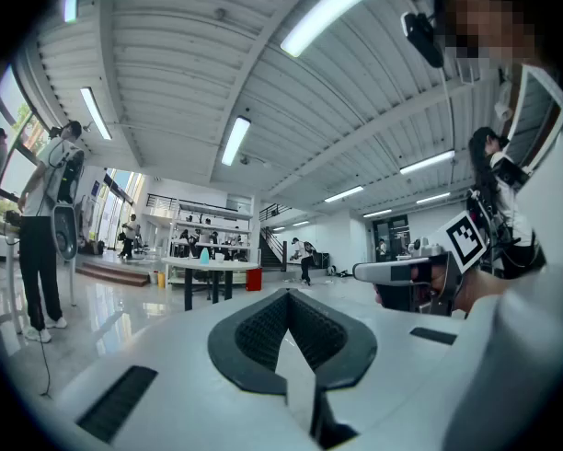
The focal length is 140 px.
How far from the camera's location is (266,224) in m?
7.521

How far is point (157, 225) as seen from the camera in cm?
723.2

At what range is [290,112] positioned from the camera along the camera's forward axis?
173.5 cm

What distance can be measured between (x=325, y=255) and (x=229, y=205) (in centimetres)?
619.8

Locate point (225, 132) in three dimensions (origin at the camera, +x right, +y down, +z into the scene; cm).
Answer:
(-100.2, -166.8, 210.4)

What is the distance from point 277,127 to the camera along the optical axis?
203.2cm

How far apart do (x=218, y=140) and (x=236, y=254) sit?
8.523ft

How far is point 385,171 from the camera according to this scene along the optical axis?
9.451 feet

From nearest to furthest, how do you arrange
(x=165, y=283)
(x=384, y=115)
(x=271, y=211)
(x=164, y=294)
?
(x=384, y=115)
(x=164, y=294)
(x=165, y=283)
(x=271, y=211)

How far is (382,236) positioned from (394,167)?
4187 mm

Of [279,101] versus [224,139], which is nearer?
[279,101]

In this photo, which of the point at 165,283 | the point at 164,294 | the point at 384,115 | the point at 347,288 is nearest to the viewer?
the point at 384,115

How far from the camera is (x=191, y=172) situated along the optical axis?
3315 mm

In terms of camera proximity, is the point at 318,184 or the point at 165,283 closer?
the point at 165,283

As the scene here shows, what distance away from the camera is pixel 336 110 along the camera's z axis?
1.607 m

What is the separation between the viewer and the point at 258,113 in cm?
176.7

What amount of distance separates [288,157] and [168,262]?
281.3cm

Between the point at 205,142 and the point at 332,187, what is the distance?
11.475 ft

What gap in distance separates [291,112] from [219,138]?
4.188ft

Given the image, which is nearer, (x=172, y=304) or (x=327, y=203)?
(x=172, y=304)

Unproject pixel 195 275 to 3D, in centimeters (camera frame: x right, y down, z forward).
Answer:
(-179.6, 105.2, 255.2)

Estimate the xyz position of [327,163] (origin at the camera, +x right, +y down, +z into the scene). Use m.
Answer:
(1.054, -1.416, 2.899)

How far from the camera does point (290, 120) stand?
6.151 feet
